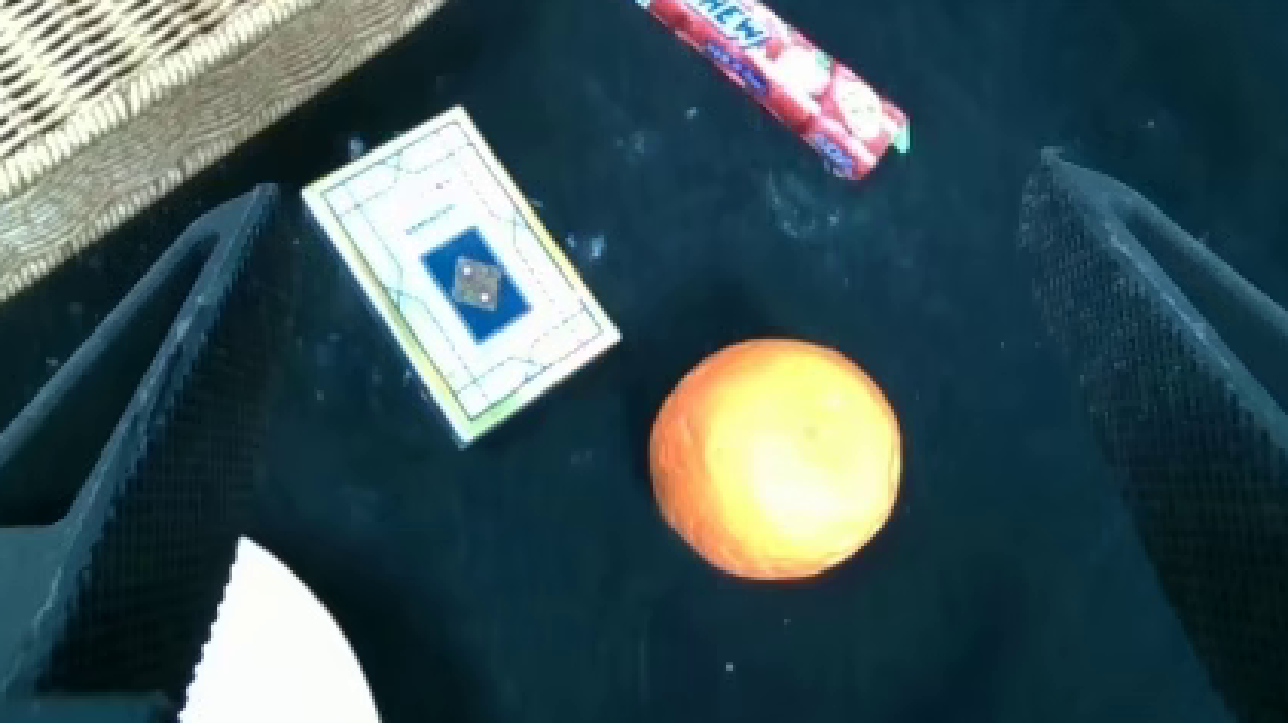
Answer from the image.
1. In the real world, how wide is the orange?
6.5 centimetres
